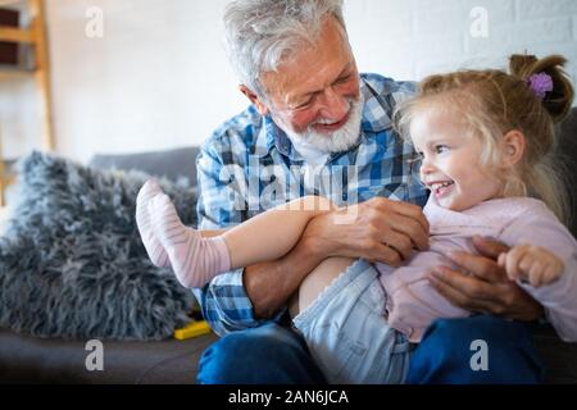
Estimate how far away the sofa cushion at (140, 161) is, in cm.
168.2
